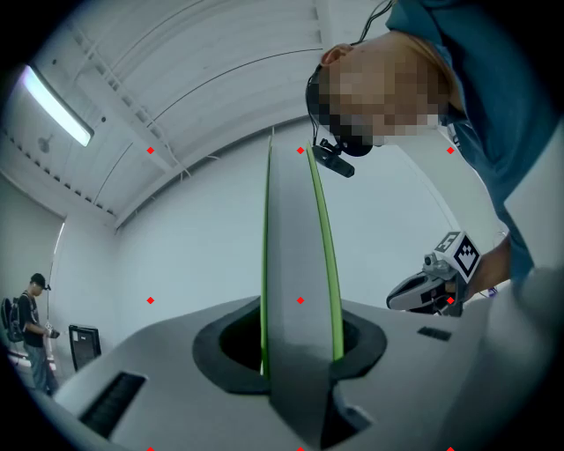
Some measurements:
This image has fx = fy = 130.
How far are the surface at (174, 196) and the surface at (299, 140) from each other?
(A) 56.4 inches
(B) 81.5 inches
(A)
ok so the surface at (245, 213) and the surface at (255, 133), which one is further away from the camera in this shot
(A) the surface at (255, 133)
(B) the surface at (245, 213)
(A)
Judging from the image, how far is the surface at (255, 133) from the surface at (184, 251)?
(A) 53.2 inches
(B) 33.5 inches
(A)
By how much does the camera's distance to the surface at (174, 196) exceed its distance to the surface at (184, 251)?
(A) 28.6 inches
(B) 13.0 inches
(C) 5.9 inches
(B)
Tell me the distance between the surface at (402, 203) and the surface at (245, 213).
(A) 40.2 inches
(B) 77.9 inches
(A)
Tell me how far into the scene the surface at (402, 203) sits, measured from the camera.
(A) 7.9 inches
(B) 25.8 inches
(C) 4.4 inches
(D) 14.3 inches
(B)
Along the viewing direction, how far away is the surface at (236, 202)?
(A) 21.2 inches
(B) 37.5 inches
(B)
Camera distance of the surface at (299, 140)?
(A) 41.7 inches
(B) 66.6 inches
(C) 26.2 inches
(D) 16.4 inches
(A)
